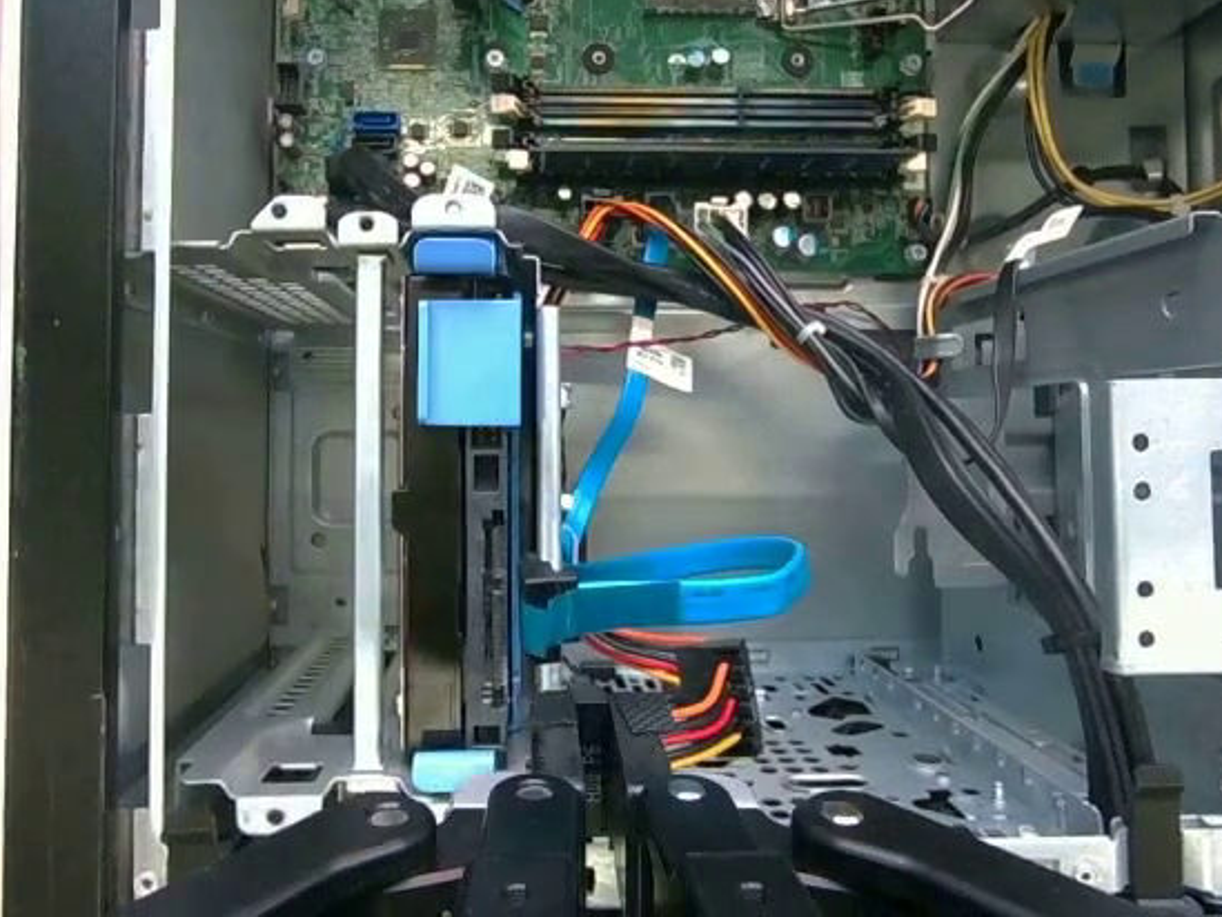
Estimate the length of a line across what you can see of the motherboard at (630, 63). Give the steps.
Physical span ≈ 24.1 cm
Endpoints: (277, 63), (927, 63)
Span in the image = 927 - 277 = 650 px
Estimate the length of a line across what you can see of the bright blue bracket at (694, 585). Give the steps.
Physical span ≈ 6.2 cm
Endpoints: (523, 615), (806, 567)
Span in the image = √((806 - 523)² + (615 - 567)²) = 287 px
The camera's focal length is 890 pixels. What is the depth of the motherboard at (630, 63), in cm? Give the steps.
Distance = focal length · physical span / span in the image = 890 · 24.1 / 650 = 33.0 cm
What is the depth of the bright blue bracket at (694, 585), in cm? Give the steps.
Distance = focal length · physical span / span in the image = 890 · 6.2 / 287 = 19.2 cm
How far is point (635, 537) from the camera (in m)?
0.34
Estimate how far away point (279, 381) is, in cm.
33.6
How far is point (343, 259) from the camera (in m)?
0.20
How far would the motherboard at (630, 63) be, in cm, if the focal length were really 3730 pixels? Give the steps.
Distance = focal length · physical span / span in the image = 3730 · 24.1 / 650 = 138.3 cm
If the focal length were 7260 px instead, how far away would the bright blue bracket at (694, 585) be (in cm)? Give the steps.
Distance = focal length · physical span / span in the image = 7260 · 6.2 / 287 = 156.8 cm
